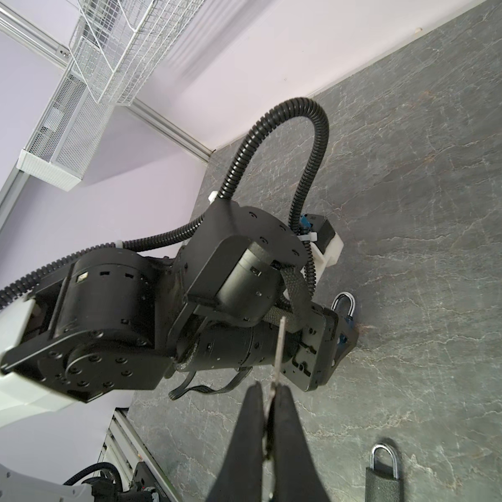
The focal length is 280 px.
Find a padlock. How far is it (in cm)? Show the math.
Location: (382, 483)
Endpoints: (366, 472), (398, 472)
Span in pixels = 398 - 366 = 32 px
True span ≈ 2.9 cm
Depth = focal length * true span / span in pixels = 280 * 2.9 / 32 = 25.4 cm
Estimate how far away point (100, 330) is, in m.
0.154
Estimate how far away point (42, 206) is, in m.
0.653
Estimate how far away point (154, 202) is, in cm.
82.1
